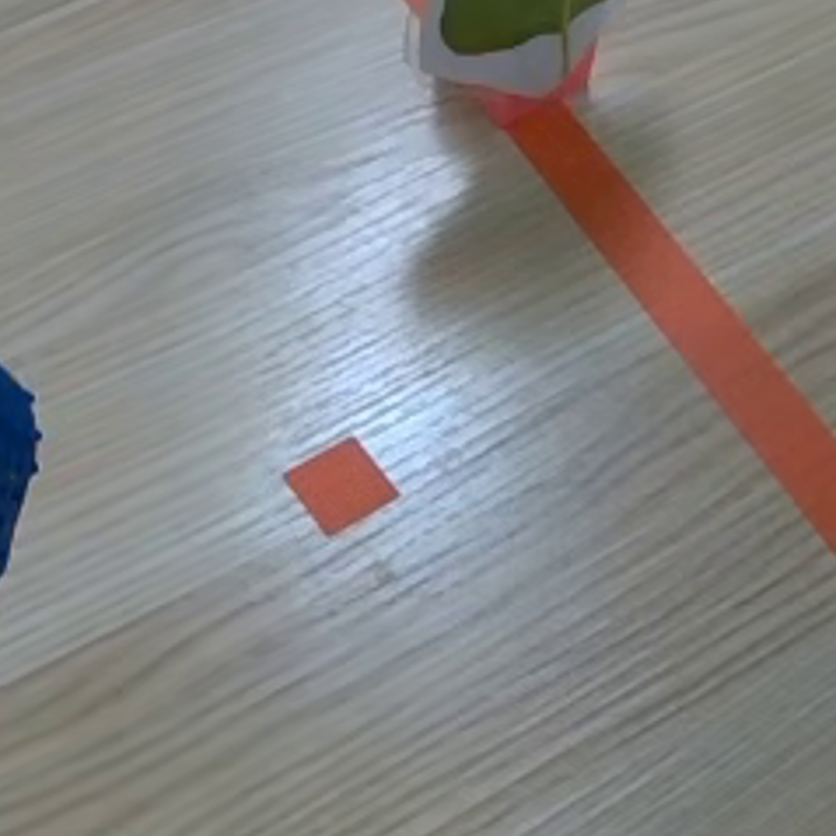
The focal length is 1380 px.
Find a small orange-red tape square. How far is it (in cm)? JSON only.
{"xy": [337, 484], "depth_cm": 32.4}
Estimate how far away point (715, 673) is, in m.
0.30
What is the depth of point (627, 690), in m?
0.30
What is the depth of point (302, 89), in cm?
38.2
